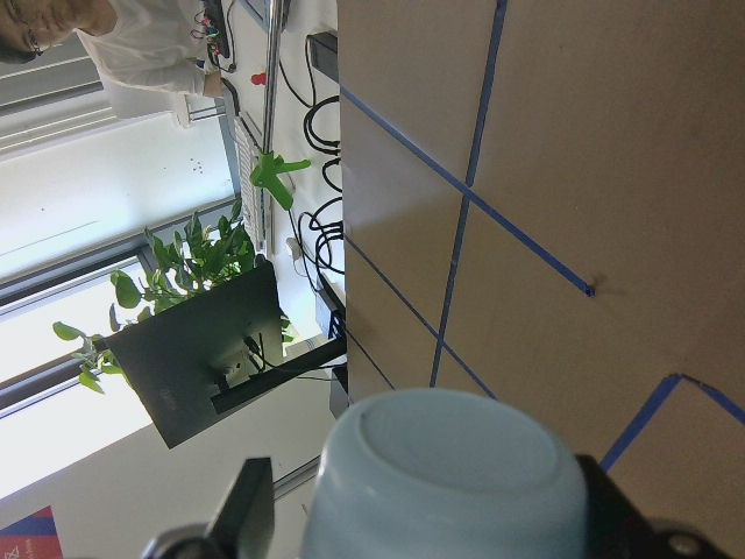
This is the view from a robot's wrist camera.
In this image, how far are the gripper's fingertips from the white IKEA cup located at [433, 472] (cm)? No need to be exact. 6 centimetres
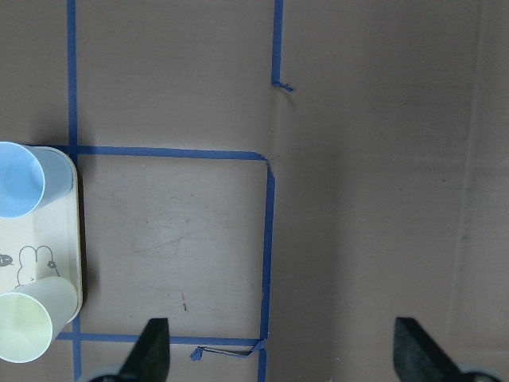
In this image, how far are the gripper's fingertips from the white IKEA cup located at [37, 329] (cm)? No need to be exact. 41 centimetres
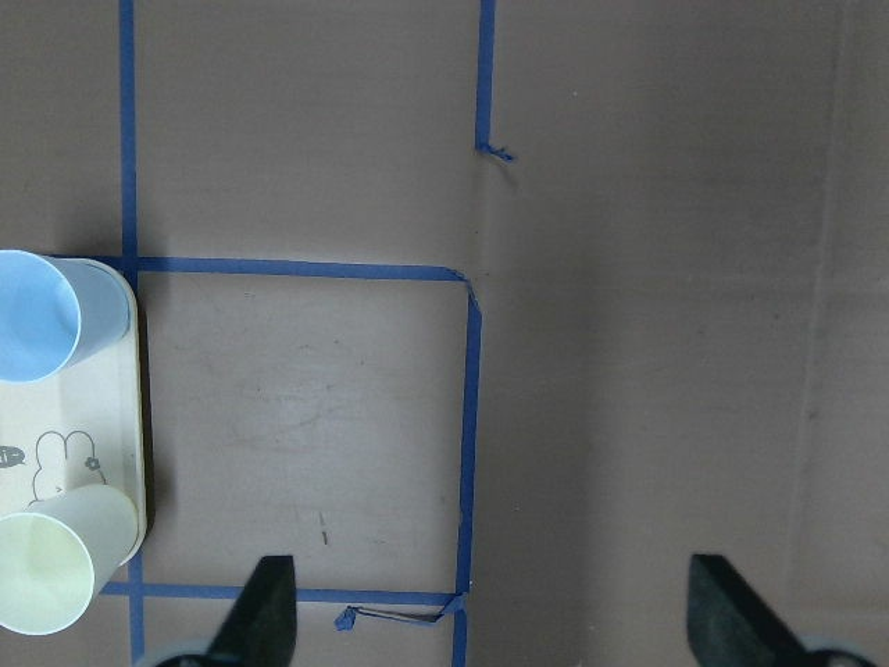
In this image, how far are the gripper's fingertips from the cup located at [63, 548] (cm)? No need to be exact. 43 centimetres
